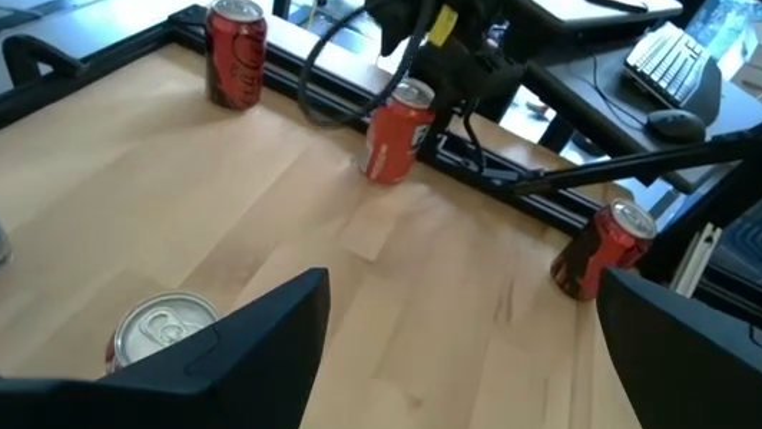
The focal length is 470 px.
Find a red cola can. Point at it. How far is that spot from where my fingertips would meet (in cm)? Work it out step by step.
Where the fingertips would meet: at (459, 286), depth ≈ 11.0 cm
Red cola can: at (610, 244), depth ≈ 48.9 cm
Forward = object depth − fingertip depth = 48.9 − 11.0 = 37.9 cm
Right of the fingertips ≈ 19.5 cm
Down from the fingertips ≈ 2.2 cm
Straight-line distance = √(forward² + right² + down²) = √(37.9² + 19.5² + 2.2²) = 42.7 cm
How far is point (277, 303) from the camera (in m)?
0.085
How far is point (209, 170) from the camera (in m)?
0.505
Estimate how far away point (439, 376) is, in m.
0.432
